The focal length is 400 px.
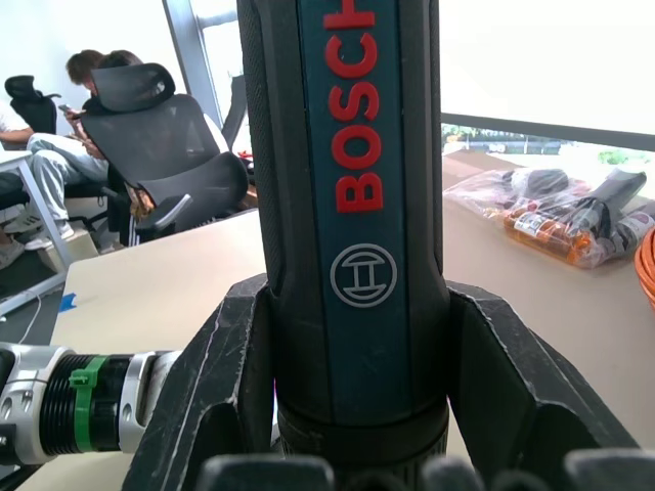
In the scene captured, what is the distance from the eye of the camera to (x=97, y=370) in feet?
0.783

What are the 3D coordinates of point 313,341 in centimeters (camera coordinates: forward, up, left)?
(7.3, -1.8, 0.3)

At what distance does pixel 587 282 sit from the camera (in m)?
0.417

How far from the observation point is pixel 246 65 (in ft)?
0.218

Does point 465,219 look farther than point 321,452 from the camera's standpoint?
Yes

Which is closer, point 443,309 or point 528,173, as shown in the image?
point 443,309

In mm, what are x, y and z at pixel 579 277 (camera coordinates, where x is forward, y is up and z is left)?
(426, -38, -271)

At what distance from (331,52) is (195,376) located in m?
0.053

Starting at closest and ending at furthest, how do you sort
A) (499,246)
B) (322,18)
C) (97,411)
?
(322,18) < (97,411) < (499,246)

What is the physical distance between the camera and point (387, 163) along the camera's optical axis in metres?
0.065

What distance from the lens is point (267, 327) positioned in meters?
0.079

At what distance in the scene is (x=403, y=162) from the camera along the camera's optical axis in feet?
0.214

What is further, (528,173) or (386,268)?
(528,173)

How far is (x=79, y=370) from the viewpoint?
236 mm

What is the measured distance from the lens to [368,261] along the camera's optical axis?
6.8 cm

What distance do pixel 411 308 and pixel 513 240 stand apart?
0.494 metres

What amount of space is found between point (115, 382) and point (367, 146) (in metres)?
0.239

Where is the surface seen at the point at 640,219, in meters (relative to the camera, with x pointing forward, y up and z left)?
(0.452, 0.026, -0.357)

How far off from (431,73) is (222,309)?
0.055 meters

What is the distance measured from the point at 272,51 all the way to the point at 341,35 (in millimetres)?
11

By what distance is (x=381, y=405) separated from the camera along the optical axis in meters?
0.075

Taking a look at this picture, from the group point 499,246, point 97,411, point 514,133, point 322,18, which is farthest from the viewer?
point 514,133

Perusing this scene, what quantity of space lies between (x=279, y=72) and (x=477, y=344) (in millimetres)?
57
